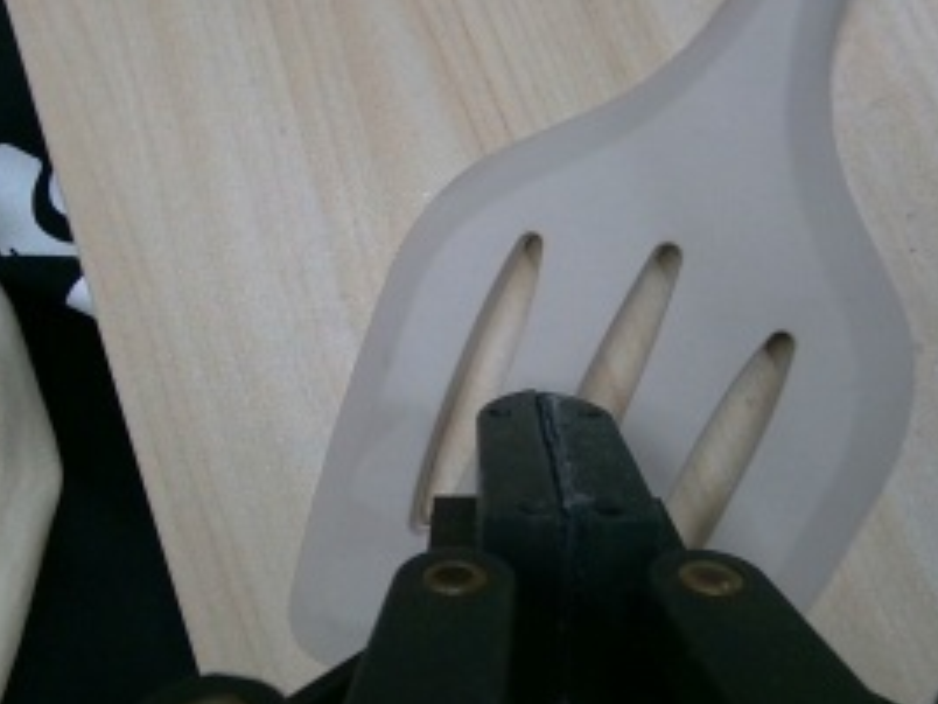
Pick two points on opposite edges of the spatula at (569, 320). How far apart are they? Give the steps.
Physical size: about 7.7 cm
Edges: (365, 345), (886, 283)
Size in pixels = sqrt((886 - 365)^2 + (345 - 283)^2) = 525 px
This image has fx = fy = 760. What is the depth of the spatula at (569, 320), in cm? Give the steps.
Depth = focal length * physical size / size in pixels = 760 * 7.7 / 525 = 11.1 cm
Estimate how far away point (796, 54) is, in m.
0.11
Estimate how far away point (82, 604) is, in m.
0.15
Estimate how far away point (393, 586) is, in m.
0.07
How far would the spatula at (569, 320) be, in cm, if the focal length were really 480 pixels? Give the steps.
Depth = focal length * physical size / size in pixels = 480 * 7.7 / 525 = 7.0 cm
